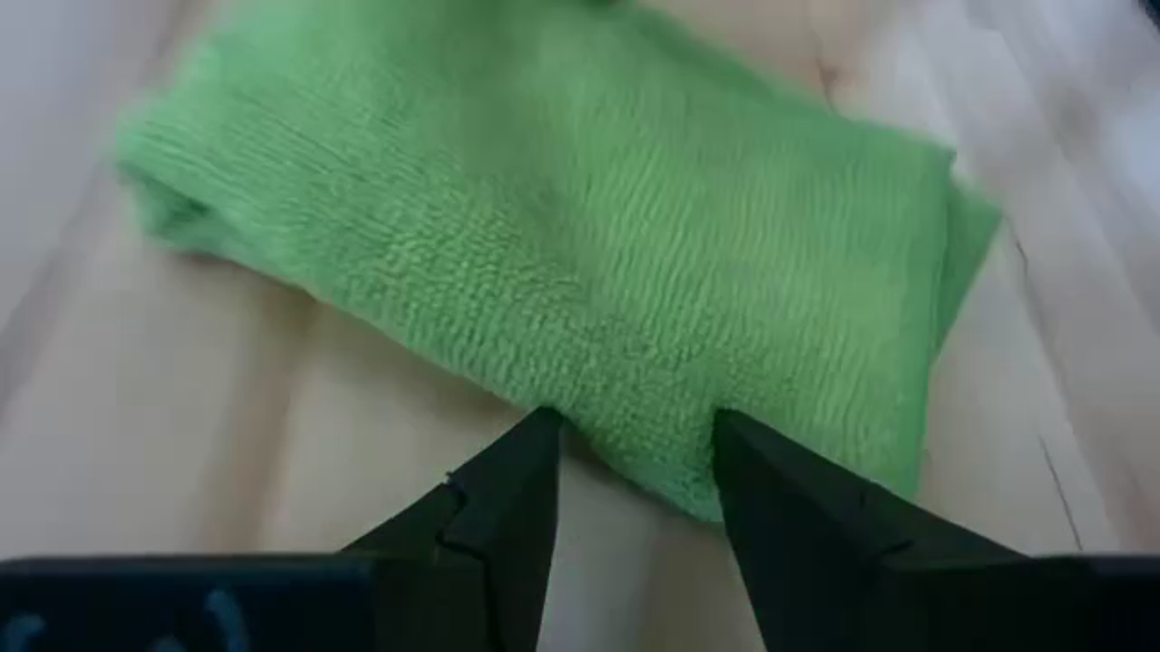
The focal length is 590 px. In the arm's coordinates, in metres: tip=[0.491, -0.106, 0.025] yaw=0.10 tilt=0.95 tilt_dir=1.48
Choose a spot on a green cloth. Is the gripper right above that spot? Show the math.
Green cloth: pixel (662, 247)
Going straight down, the gripper lands at: (639, 433)
Gap right in the image ≈ 0.002 m
Gap up in the image ≈ 0.035 m
Image right, in the arm's axes = (cos(yaw), sin(yaw)) = (cos(0.10), sin(0.10)) = (0.995, 0.100)
Image up, in the arm's axes = (-sin(yaw), cos(yaw)) = (-0.100, 0.995)
Move = gap right · image right + gap up · image up = 0.002 · (0.995, 0.100) + 0.035 · (-0.100, 0.995) = (-0.002, 0.035) m
Target = tip + move = (0.491, -0.106) + (-0.002, 0.035) = (0.489, -0.071) m
Distance to move = √((-0.002)² + 0.035²) = 0.035 m
Lined up (within 0.02 m)? 0.035 ≥ 0.02, so no
